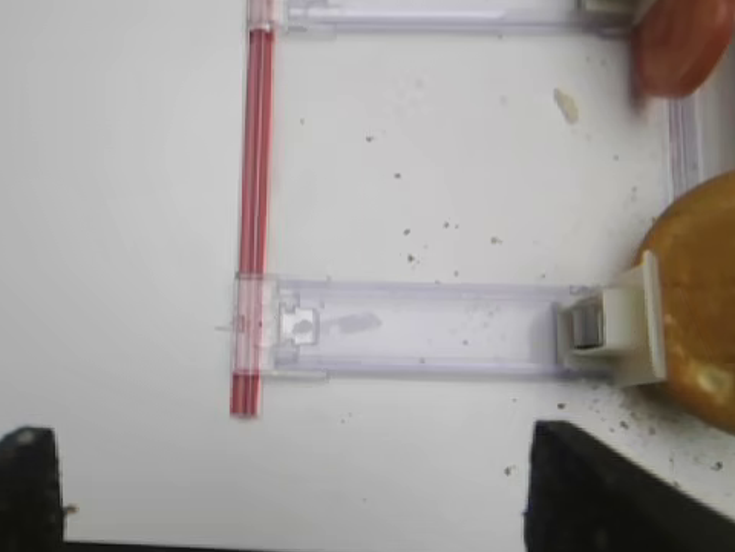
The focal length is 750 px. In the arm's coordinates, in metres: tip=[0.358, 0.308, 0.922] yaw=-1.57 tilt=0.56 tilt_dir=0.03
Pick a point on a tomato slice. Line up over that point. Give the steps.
Tomato slice: at (680, 40)
Where the gripper would land: (295, 458)
Offset right in the picture ~ 0.133 m
Offset up in the picture ~ 0.141 m
Picture right, in the arm's axes = (cos(yaw), sin(yaw)) = (cos(-1.57), sin(-1.57)) = (0.001, -1.000)
Picture up, in the arm's axes = (-sin(yaw), cos(yaw)) = (1.000, 0.001)
Move = offset right * picture right + offset up * picture up = 0.133 * (0.001, -1.000) + 0.141 * (1.000, 0.001) = (0.141, -0.133) m
Goal = tip + move = (0.358, 0.308) + (0.141, -0.133) = (0.499, 0.175) m
Distance to move = sqrt(0.141**2 + (-0.133)**2) = 0.194 m
Lined up before the move (within 0.02 m)? 0.194 >= 0.02, so no
